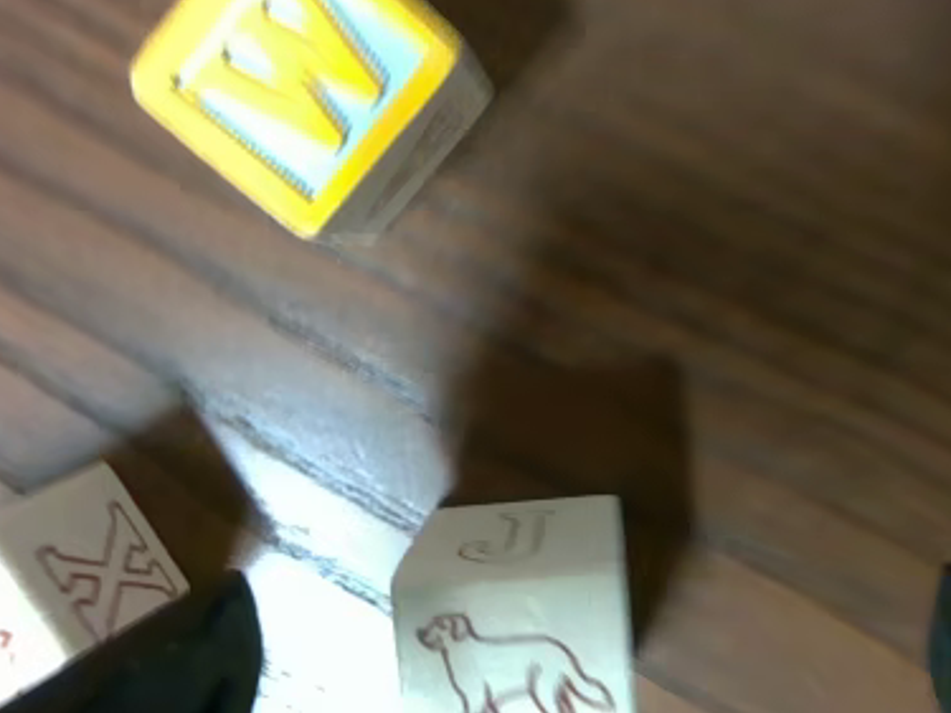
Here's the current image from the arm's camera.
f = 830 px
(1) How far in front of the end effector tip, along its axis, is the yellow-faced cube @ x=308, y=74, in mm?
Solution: 30 millimetres.
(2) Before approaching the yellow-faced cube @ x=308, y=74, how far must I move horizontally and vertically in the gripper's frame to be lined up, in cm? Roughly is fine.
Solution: 3 centimetres to the left, 6 centimetres up.
